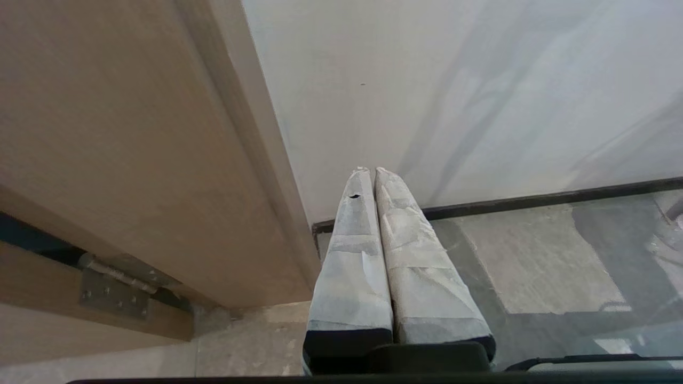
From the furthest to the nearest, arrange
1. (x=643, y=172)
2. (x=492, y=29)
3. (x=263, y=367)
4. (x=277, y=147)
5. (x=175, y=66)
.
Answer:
(x=643, y=172), (x=263, y=367), (x=492, y=29), (x=277, y=147), (x=175, y=66)

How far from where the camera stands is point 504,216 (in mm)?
812

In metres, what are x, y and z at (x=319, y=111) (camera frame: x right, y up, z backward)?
(-0.029, 0.114, -0.464)

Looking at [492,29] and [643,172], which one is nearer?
[492,29]

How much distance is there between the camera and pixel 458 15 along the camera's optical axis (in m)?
0.363

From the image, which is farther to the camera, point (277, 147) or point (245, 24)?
point (277, 147)

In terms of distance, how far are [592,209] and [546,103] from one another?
457 mm

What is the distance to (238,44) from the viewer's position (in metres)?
0.223

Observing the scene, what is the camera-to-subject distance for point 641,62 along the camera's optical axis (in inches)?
17.98

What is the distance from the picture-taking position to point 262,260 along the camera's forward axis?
0.477 meters

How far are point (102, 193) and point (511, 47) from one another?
0.452 m

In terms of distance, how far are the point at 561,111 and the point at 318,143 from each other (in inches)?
14.64

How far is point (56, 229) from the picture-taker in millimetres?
351

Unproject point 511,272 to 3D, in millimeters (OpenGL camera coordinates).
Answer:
(366, -162, -750)

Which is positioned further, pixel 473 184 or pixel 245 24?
pixel 473 184

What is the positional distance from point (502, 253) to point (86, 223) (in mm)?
749

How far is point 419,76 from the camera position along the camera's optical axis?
0.430 m

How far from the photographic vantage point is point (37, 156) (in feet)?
0.796

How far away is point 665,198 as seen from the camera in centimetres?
82.8

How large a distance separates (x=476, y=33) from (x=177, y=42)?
0.326 metres

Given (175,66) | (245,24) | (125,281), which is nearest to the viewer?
(175,66)

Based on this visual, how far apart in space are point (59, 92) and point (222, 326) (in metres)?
0.611

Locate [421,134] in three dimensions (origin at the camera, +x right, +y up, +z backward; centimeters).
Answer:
(12.4, 9.7, -53.8)
